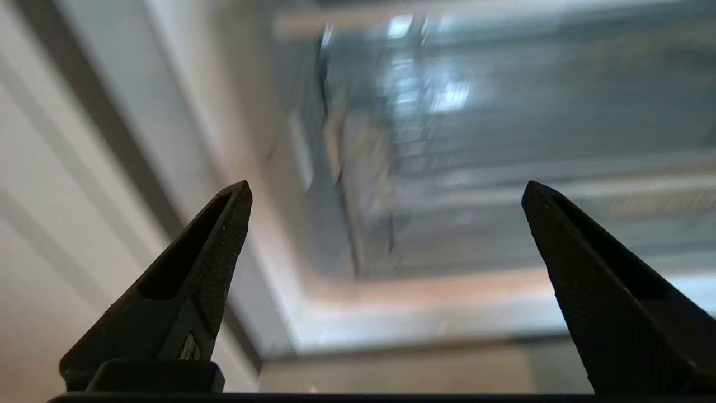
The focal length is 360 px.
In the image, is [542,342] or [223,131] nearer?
[223,131]

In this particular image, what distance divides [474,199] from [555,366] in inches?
5.10

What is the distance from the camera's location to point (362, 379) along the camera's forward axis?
0.848 feet

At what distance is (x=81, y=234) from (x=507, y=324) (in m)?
0.293

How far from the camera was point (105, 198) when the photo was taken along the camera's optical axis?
0.211 metres

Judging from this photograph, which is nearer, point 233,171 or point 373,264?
point 233,171

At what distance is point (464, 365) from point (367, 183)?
14.7 cm

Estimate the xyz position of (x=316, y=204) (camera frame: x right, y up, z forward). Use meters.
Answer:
(-0.030, -0.004, 0.241)

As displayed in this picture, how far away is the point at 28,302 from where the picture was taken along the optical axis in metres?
0.265

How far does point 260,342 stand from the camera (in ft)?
0.916

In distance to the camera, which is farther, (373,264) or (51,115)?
(373,264)

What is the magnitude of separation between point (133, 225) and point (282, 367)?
143 millimetres

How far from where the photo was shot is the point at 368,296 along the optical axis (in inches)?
10.16

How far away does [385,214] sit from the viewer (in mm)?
256

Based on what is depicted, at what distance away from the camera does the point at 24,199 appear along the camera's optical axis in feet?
0.667

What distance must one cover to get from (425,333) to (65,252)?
0.251 meters

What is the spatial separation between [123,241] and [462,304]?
231mm

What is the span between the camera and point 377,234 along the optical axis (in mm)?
264

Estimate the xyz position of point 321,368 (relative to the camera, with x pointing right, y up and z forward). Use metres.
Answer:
(-0.030, -0.125, 0.267)

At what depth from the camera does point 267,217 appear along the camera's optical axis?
0.735ft

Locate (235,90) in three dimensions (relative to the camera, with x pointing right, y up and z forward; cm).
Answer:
(-6.1, 5.2, 17.7)
